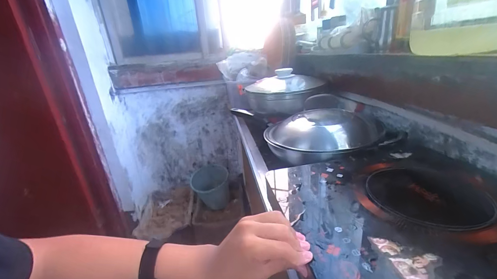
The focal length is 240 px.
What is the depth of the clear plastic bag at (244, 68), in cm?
119.7
